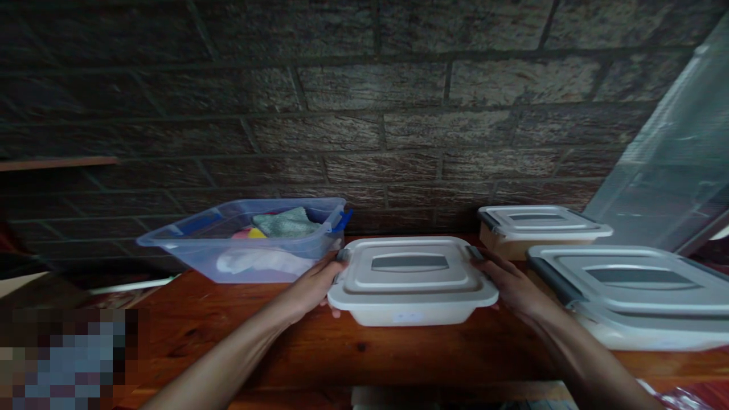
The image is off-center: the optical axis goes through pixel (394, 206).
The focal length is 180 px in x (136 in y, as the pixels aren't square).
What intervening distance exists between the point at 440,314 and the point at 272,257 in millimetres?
374

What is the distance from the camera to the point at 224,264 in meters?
0.395

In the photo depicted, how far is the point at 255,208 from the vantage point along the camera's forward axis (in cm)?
51.1

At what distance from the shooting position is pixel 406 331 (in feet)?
0.988

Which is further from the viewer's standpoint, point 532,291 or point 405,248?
point 405,248

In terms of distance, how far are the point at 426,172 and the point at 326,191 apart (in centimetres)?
29.1

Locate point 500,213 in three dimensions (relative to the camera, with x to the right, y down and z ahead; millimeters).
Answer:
(275, 24, 468)

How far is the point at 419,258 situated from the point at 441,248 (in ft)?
0.177

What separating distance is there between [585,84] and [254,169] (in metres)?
0.793

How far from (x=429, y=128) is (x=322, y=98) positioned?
0.812ft

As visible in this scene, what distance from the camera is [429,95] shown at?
38.4cm

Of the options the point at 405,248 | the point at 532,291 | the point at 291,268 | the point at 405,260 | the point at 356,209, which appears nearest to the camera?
the point at 532,291

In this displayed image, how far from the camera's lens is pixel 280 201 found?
0.508 m

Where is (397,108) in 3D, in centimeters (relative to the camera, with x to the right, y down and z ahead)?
(0.6, -28.6, 39.8)

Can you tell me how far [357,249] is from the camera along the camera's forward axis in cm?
33.6

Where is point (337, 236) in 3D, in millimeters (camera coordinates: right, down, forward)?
(-164, 113, 516)

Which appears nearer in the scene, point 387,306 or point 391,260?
point 387,306

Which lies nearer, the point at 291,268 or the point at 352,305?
the point at 352,305

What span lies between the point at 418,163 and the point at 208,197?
633 millimetres

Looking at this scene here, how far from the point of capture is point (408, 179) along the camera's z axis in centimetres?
49.8

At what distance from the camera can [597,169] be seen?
0.485 meters

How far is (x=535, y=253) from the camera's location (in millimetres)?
314

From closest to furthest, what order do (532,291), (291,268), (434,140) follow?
(532,291) < (291,268) < (434,140)
